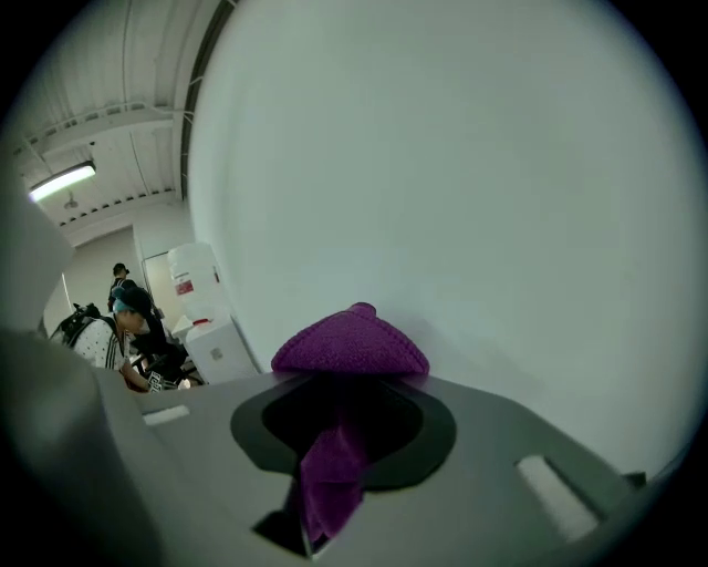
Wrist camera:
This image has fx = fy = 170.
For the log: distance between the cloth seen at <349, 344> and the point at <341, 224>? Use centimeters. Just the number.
11.2
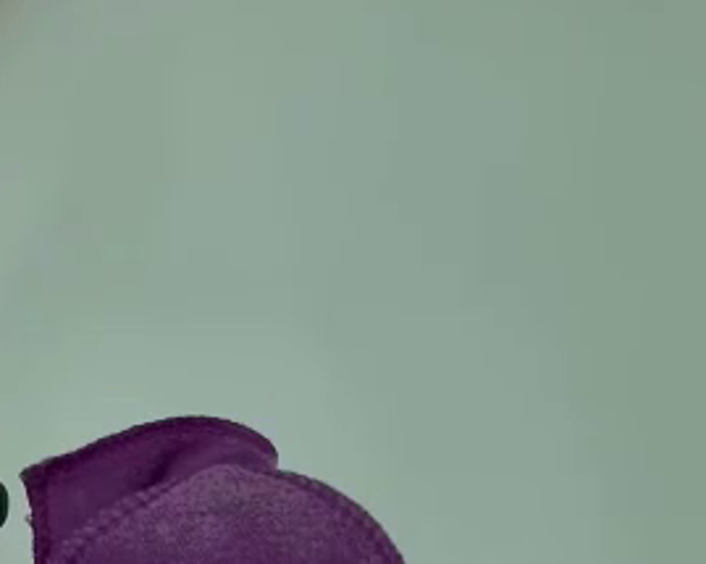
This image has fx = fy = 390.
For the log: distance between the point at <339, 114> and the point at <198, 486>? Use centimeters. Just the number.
35.6
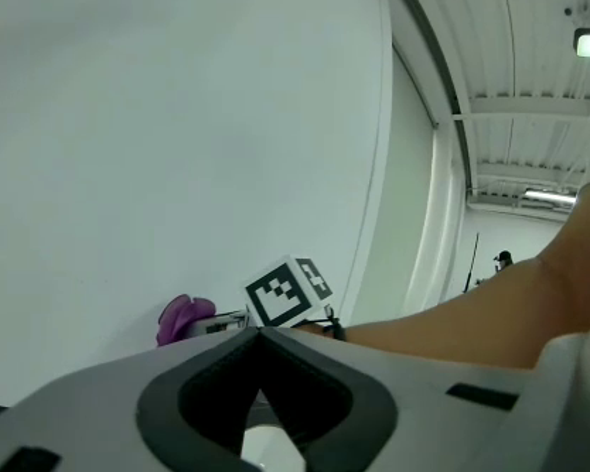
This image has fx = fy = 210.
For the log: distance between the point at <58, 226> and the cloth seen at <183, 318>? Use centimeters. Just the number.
20.7
